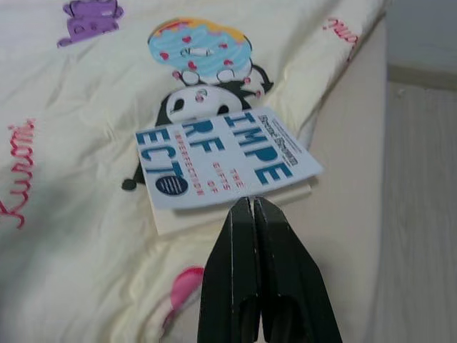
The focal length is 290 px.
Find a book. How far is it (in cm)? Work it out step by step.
Pixel: (221, 158)
Opposite edges: (143, 175), (298, 141)
Size in pixels = √((298 − 143)² + (175 − 141)²) = 159 px
Actual size ≈ 19.4 cm
Depth = focal length × actual size / size in pixels = 290 × 19.4 / 159 = 35.4 cm
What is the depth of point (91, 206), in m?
0.321
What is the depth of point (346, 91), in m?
0.473
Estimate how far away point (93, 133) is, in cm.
36.5
